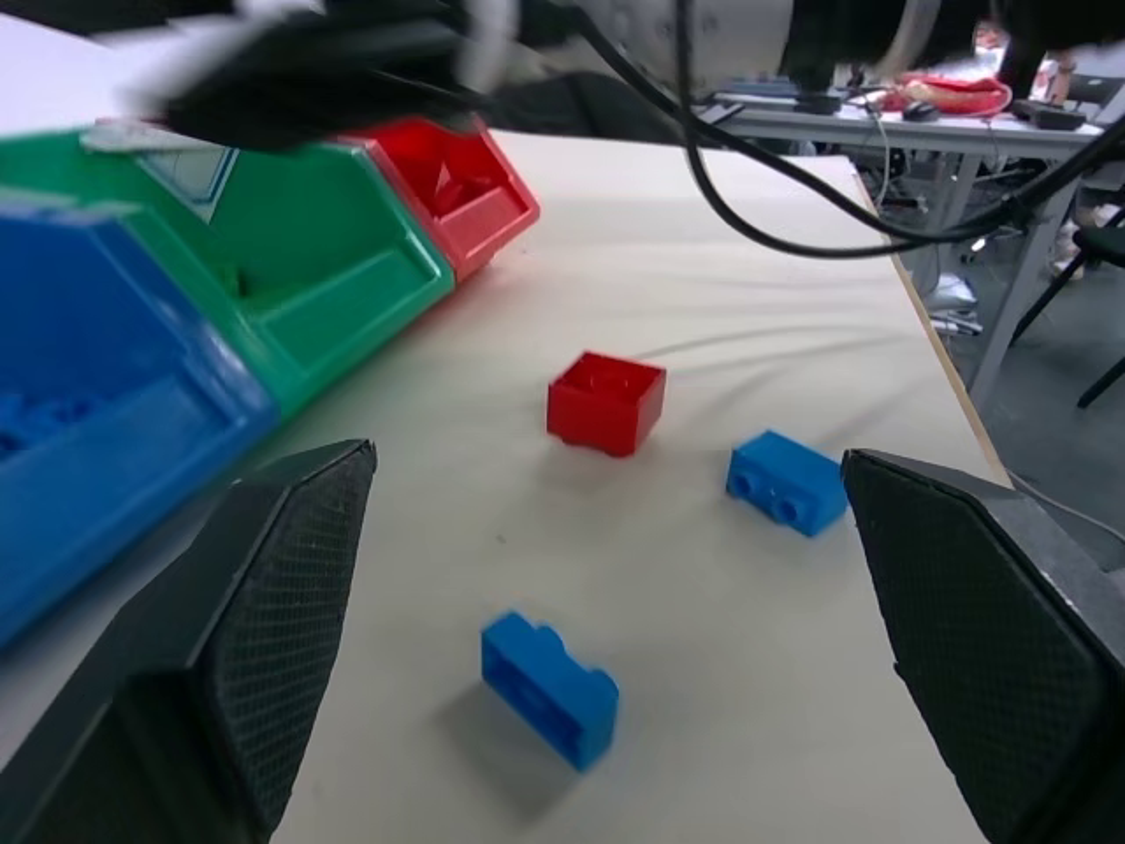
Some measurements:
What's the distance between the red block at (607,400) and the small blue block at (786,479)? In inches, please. Just about 2.4 inches.
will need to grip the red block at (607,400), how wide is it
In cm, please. About 4.0 centimeters across.
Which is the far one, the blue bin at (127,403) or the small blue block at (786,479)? I think the small blue block.
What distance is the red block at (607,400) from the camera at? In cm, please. The red block at (607,400) sits about 22.8 centimeters away.
